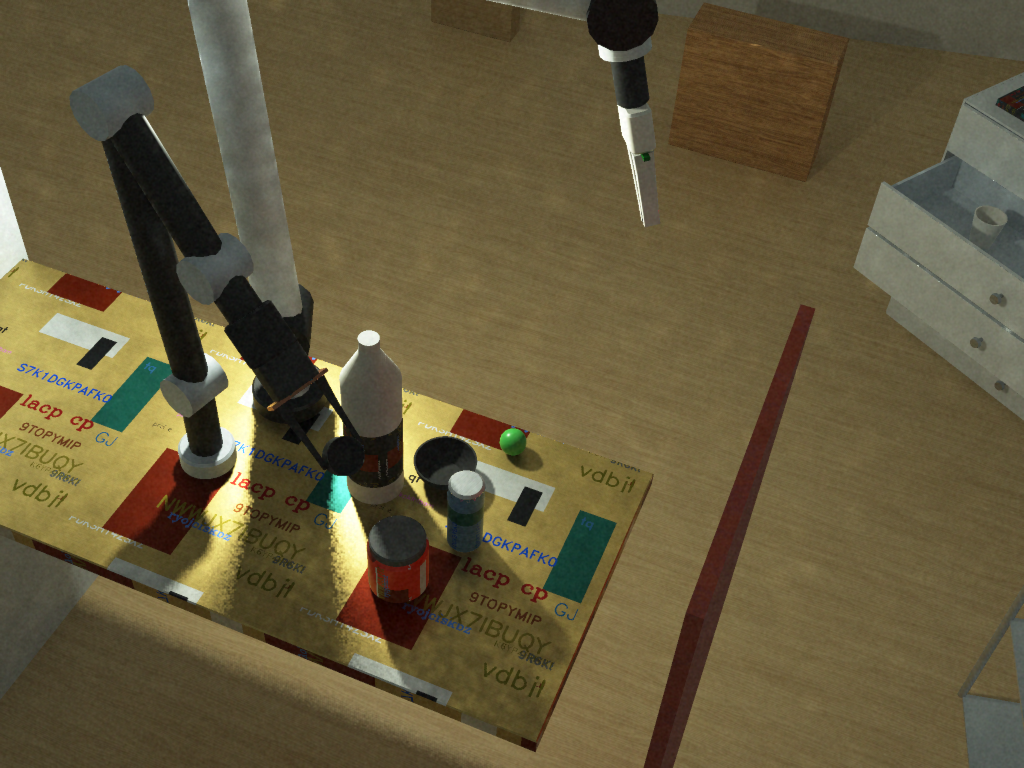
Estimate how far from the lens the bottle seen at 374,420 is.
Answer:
1.74 meters from the camera.
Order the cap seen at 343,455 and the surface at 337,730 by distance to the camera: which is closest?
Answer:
The cap seen at 343,455, by the look of it.
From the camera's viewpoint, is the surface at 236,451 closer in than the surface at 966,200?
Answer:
yes
